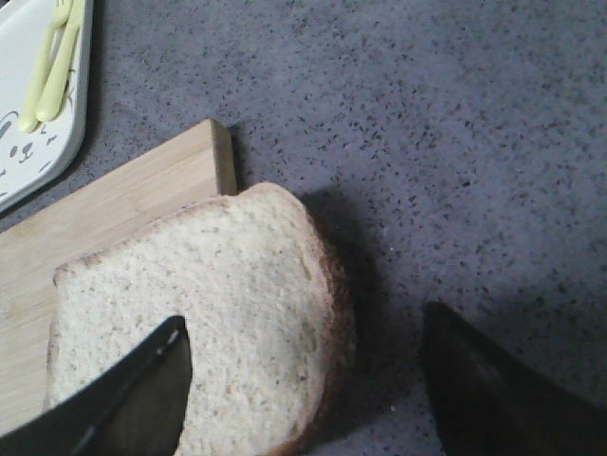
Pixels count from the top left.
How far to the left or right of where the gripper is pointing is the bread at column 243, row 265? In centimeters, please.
2.5 cm left

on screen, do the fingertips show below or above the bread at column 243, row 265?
below

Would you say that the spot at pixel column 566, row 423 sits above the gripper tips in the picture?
no

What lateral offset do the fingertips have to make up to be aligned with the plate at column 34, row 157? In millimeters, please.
200 mm left

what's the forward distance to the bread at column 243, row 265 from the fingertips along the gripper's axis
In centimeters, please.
5.8 cm

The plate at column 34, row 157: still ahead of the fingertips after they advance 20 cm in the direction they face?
yes

